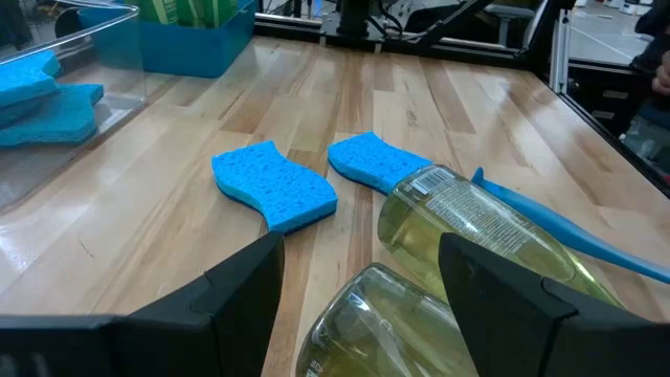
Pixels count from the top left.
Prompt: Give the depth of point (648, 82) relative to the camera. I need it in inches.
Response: The depth is 27 inches.

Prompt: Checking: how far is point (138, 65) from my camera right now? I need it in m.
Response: Somewhere near 0.38 meters.

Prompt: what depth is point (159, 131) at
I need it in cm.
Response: It's roughly 36 centimeters from the lens.

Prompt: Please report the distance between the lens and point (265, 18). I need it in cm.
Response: Looks like 70 centimeters.

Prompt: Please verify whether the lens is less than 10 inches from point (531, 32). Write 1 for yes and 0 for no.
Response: 0

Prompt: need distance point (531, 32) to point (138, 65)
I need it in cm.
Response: Straight line: 68 centimeters.

